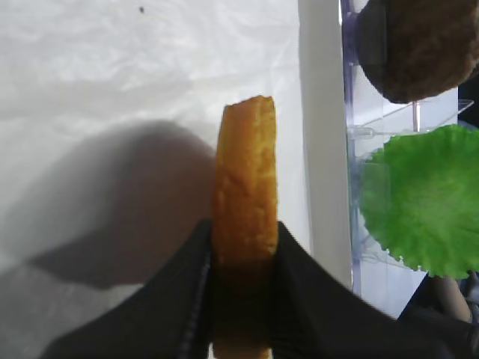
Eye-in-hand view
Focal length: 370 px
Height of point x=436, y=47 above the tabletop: 2.5 inches
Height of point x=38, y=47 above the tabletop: 0.0 inches
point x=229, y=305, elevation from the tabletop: 2.7 inches
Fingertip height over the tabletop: 2.1 inches
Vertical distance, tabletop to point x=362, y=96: 0.0 inches
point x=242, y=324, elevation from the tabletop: 2.8 inches
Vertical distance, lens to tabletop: 5.1 inches
